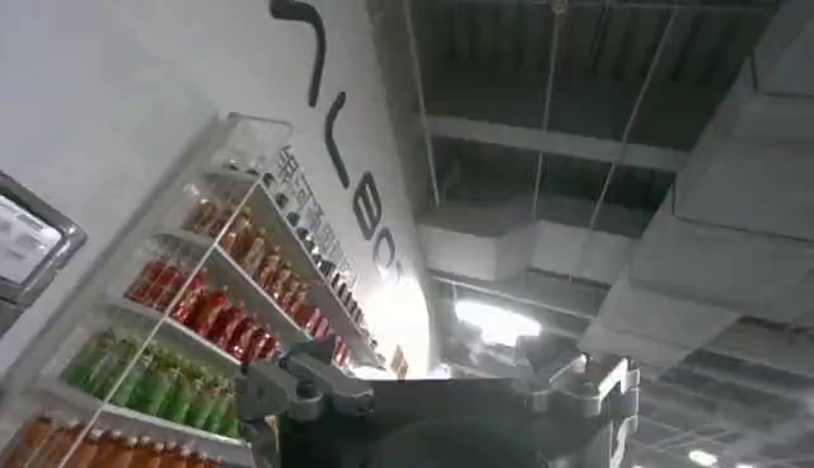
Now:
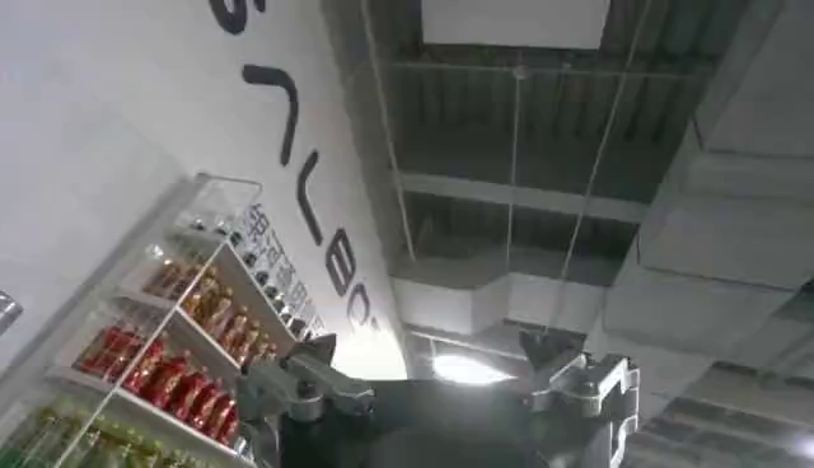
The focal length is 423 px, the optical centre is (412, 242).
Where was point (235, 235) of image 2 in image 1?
[267, 176]
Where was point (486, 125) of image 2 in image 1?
[520, 65]
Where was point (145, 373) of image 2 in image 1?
[189, 304]
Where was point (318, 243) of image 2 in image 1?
[345, 186]
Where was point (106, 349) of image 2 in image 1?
[153, 281]
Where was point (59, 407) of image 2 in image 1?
[115, 332]
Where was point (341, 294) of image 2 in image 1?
[367, 238]
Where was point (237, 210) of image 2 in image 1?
[268, 151]
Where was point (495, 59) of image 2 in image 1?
out of view
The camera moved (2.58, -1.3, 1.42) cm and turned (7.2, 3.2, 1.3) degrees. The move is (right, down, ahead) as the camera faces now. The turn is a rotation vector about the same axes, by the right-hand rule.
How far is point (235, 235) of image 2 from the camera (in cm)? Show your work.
Match in image 1: (267, 176)
Lens distortion: small
Without the rotation = (267, 176) rotated by (-7.2, -3.2, -1.3) degrees = (241, 232)
Parallax in x = 241 - 235 = 6 px, too small to triangulate
Estimated depth ≈ 187.8 cm
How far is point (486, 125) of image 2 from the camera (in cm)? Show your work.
Match in image 1: (520, 65)
Lens distortion: small
Without the rotation = (520, 65) rotated by (-7.2, -3.2, -1.3) degrees = (488, 124)
Parallax in x = 488 - 486 = 2 px, too small to triangulate
Estimated depth ≈ 439.7 cm
